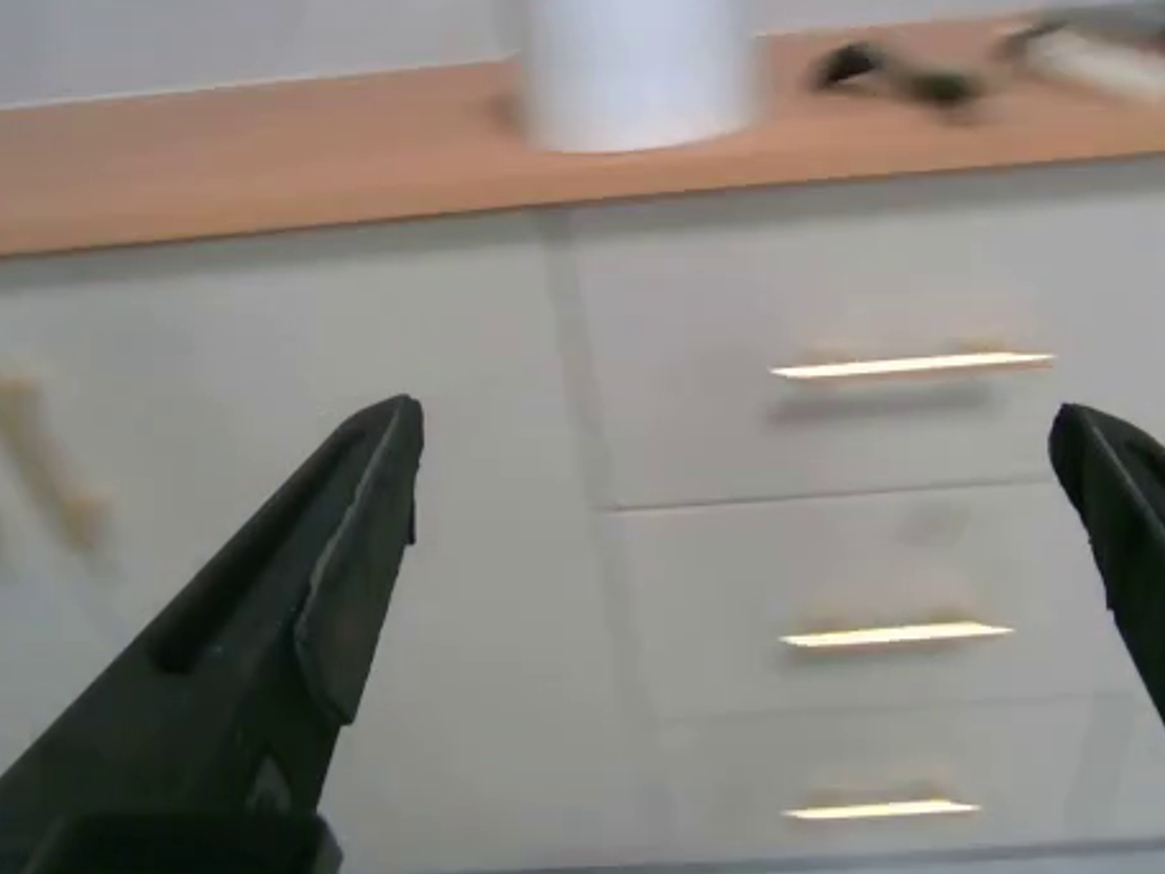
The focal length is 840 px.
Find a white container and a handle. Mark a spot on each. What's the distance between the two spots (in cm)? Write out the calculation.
White container: pixel (642, 54), depth: about 43.2 cm
Handle: pixel (6, 394), depth: about 51.0 cm
Offset across the image: about 42.9 cm
Depth offset = 51.0 - 43.2 = 7.8 cm
Straight-line distance = sqrt(offset across the image^2 + depth offset^2) = sqrt(42.9^2 + 7.8^2) = 43.6 cm
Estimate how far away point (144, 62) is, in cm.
90.8
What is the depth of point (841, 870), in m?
0.860
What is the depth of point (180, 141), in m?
0.619
